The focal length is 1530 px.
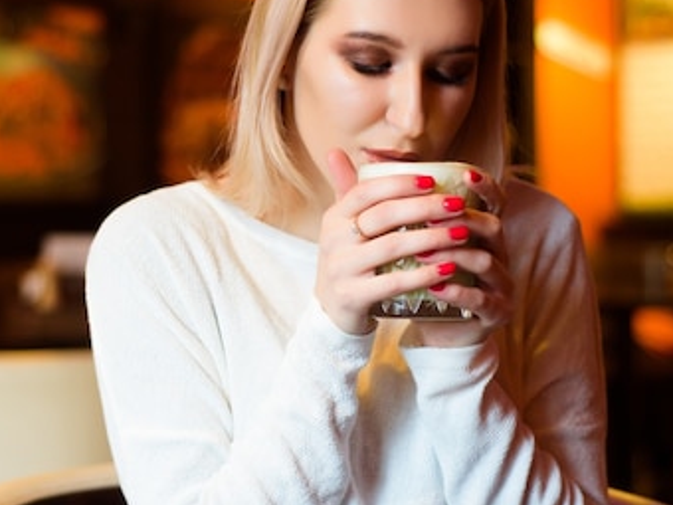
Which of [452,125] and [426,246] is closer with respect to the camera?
[426,246]

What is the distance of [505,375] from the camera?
1.63 meters

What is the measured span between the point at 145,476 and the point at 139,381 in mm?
93

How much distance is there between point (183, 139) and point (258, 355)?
514 cm

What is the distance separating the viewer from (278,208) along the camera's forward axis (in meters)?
1.60

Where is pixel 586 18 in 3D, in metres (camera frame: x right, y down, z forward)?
(1.37, -1.28, 8.49)

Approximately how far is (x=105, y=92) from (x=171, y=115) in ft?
1.12

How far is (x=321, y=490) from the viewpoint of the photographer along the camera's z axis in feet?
4.40

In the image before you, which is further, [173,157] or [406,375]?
[173,157]

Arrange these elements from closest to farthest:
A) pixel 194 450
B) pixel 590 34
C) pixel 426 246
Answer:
pixel 426 246, pixel 194 450, pixel 590 34

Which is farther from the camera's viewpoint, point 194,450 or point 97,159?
point 97,159

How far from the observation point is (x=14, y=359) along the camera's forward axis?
2.94 metres

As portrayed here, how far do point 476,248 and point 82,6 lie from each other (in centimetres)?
523

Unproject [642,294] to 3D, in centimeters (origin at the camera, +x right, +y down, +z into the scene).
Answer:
(111, 15, 563)

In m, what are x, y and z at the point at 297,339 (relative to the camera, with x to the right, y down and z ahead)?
(-0.03, 0.07, 1.31)

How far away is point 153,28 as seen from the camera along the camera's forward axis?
6.48 m

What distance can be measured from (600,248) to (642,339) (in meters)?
1.19

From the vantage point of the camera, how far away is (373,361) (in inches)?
59.8

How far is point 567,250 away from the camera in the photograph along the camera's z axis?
1716 mm

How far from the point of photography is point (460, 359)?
4.47ft

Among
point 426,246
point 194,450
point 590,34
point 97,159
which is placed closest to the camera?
point 426,246

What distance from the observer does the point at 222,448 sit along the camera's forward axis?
1427mm

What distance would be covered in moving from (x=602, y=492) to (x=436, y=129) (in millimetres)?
425
